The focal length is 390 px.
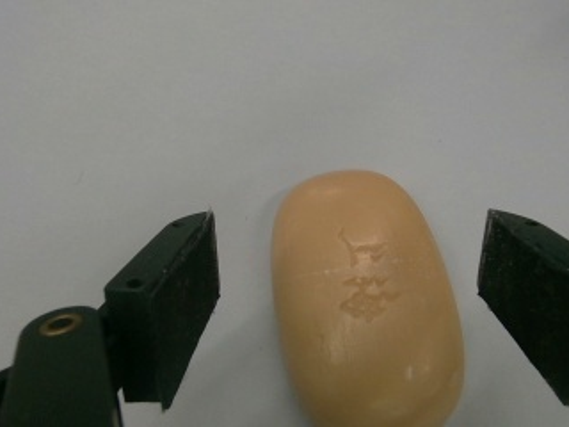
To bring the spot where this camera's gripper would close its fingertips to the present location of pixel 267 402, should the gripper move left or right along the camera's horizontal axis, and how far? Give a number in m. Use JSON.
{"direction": "left", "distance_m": 0.022}

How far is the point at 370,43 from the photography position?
0.675 ft

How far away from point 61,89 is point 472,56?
0.217 m

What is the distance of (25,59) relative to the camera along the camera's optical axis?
22.6cm

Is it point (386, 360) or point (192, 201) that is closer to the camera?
point (386, 360)

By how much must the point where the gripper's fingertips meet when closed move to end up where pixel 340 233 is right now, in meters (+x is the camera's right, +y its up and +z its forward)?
(0.001, 0.001, 0.013)

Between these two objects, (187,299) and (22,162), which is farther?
(22,162)

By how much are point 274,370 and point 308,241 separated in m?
0.046

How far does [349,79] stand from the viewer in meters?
0.194

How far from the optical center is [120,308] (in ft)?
0.223

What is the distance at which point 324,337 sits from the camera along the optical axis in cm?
11.2

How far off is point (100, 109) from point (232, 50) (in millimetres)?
75

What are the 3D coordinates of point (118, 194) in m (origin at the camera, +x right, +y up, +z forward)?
(-0.073, 0.008, 0.174)

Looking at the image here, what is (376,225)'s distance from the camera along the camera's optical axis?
0.126m

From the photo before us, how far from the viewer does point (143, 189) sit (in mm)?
174

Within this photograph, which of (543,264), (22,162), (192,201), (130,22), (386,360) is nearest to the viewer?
(543,264)

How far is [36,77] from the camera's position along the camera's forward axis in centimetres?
21.7

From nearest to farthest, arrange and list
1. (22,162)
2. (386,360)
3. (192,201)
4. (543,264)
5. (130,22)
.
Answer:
(543,264) → (386,360) → (192,201) → (22,162) → (130,22)

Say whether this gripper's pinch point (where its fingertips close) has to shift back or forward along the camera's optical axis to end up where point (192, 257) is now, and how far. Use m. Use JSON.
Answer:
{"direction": "back", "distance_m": 0.029}

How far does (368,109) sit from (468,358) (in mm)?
117

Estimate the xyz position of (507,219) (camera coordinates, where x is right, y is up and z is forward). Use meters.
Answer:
(0.053, -0.001, 0.088)

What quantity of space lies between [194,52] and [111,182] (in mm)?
88

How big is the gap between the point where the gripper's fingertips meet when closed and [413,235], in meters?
0.028

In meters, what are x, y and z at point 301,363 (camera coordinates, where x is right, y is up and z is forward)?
(0.005, -0.044, 0.113)

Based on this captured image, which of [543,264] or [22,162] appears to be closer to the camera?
[543,264]

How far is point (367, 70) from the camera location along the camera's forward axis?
0.644ft
